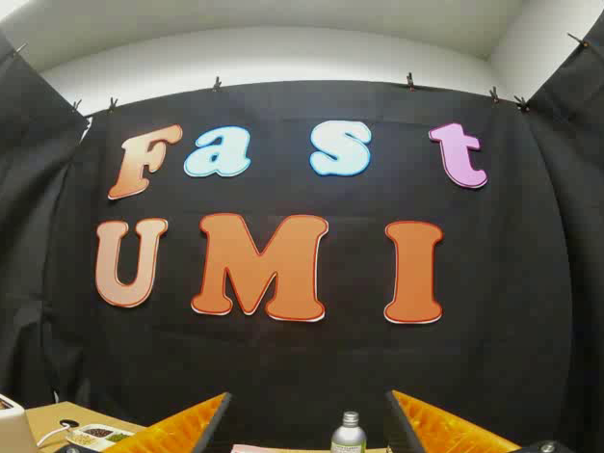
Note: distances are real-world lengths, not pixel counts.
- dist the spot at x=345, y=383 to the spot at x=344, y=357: 3 inches
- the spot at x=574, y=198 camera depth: 30 inches
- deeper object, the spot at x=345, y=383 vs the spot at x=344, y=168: The spot at x=344, y=168
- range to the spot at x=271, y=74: 62 inches
